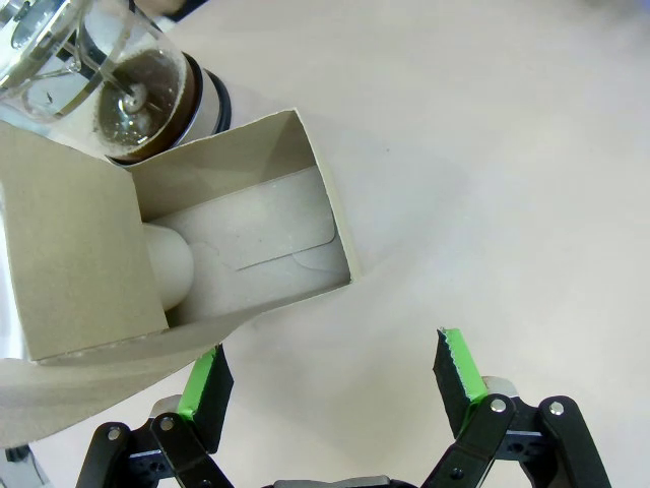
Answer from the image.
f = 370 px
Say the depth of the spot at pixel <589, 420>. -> Depth: 20.4 centimeters.
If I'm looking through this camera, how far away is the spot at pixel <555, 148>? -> The spot at pixel <555, 148> sits about 22.5 centimeters away.
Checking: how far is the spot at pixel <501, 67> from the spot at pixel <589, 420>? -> That's roughly 27.6 centimeters.
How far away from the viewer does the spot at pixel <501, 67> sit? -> Depth: 23.5 centimeters.
